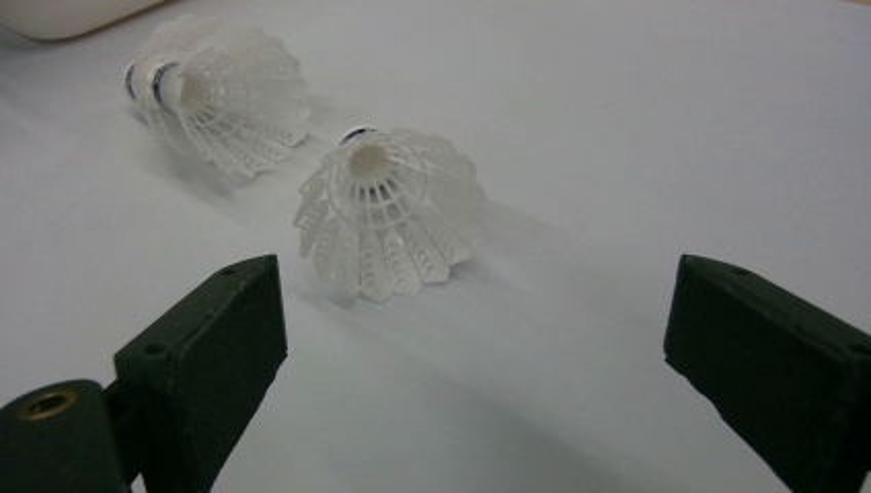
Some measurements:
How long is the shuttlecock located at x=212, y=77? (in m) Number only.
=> 0.091
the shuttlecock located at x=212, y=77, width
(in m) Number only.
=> 0.063
